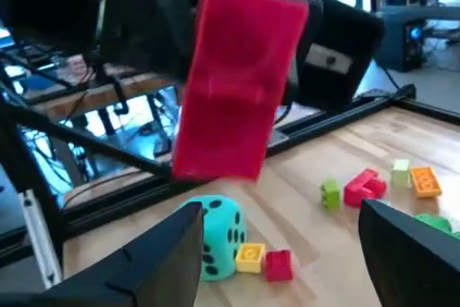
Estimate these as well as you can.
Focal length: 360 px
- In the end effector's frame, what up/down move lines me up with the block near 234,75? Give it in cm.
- The up/down offset of the block near 234,75 from the tool axis, in the gripper's own frame, is 4.2 centimeters up.
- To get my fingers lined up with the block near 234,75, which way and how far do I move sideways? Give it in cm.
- The side offset from the fingertips to the block near 234,75 works out to 1.7 centimeters to the left.
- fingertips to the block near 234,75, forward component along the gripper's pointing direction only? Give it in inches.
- The gripper's remaining advance to be level with the block near 234,75 is 0.6 inches.
